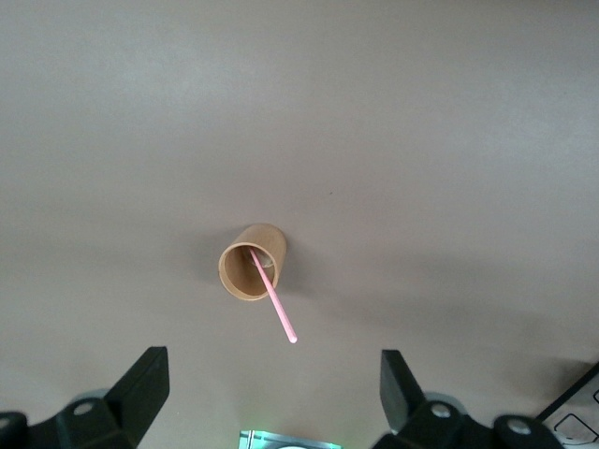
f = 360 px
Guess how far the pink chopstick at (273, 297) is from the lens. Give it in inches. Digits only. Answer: 18.2
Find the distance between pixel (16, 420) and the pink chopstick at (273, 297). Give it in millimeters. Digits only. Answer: 356
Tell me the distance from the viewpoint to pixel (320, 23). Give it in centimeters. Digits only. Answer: 52.6
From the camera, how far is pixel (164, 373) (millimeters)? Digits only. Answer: 149
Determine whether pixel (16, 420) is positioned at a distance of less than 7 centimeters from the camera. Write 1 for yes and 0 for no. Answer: 0
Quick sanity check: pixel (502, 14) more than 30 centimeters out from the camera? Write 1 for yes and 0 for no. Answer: 1
